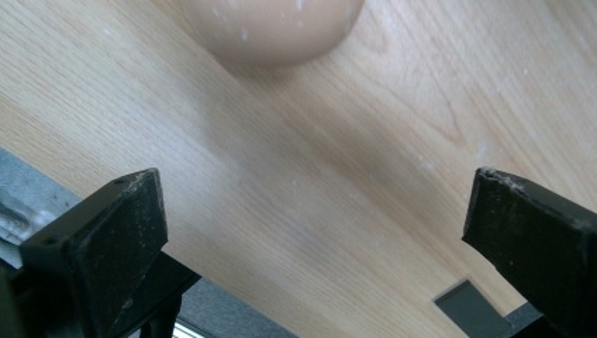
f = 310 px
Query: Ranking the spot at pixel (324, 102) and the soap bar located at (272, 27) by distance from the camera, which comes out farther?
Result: The spot at pixel (324, 102)
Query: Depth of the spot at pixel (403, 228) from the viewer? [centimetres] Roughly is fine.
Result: 14 centimetres
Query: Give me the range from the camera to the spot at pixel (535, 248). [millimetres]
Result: 68 millimetres
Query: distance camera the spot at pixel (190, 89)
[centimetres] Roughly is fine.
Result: 11 centimetres
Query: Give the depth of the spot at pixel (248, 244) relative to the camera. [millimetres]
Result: 137 millimetres
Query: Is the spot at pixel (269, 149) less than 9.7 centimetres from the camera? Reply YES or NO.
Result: NO
